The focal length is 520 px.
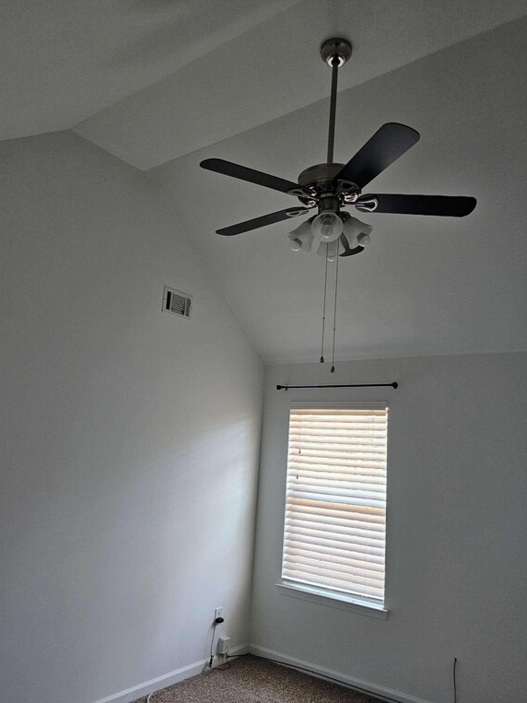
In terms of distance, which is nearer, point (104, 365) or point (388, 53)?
point (388, 53)

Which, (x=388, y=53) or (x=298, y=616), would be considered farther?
(x=298, y=616)

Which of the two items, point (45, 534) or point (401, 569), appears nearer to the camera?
point (45, 534)

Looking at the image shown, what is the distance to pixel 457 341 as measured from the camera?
361 cm

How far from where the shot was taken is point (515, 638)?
315 cm

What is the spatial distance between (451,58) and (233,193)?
1.51m

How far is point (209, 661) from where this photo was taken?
381 centimetres

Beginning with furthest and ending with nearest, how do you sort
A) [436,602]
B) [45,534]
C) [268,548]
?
[268,548] → [436,602] → [45,534]

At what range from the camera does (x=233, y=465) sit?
13.9ft

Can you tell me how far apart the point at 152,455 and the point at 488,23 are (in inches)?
115

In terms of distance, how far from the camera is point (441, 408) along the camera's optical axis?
145 inches

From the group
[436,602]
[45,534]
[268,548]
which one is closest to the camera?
[45,534]

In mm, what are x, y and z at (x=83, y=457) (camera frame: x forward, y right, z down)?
(3058, -1060, 625)

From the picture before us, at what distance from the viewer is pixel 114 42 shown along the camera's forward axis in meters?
1.87

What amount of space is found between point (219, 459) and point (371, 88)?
277 cm

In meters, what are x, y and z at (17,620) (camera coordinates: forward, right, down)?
(2.65, -1.26, 1.38)

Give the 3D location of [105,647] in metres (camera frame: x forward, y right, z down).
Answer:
(3.09, -0.95, 1.78)

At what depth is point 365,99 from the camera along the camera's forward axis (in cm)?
256

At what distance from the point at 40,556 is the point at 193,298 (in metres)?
2.01

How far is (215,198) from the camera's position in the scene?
138 inches

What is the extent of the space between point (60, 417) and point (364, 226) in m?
1.98

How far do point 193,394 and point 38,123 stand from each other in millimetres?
2035

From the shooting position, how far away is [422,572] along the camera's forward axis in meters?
3.54
